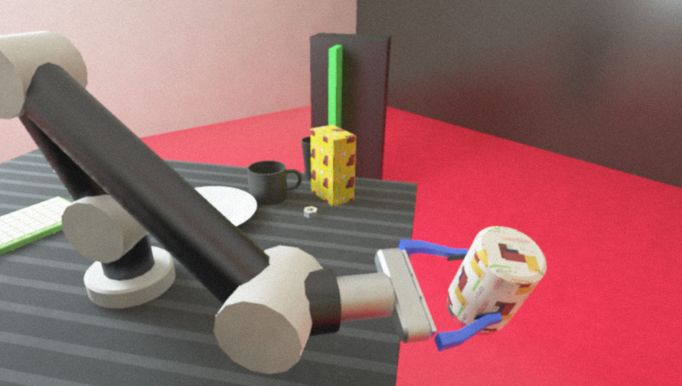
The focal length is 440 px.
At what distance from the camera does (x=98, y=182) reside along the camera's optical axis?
0.541 m

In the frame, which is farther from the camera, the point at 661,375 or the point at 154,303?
the point at 661,375

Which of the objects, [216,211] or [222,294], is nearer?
[222,294]

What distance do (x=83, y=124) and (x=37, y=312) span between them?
32.4cm

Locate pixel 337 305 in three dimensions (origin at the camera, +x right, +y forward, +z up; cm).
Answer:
(-0.4, 49.1, -12.7)

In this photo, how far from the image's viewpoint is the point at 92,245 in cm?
63.7

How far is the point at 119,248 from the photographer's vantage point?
24.66 inches

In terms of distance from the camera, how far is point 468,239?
249.3 centimetres

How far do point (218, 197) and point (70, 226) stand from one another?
1.284ft

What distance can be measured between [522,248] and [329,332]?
259 mm

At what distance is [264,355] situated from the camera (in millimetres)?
473

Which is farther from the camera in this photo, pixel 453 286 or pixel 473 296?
pixel 453 286

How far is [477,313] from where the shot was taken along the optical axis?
0.562m

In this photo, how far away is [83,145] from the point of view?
53.3 centimetres

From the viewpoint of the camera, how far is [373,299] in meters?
0.513

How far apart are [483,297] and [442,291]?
1.591 meters

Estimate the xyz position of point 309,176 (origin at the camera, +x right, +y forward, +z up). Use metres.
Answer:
(-0.079, 1.109, 0.043)
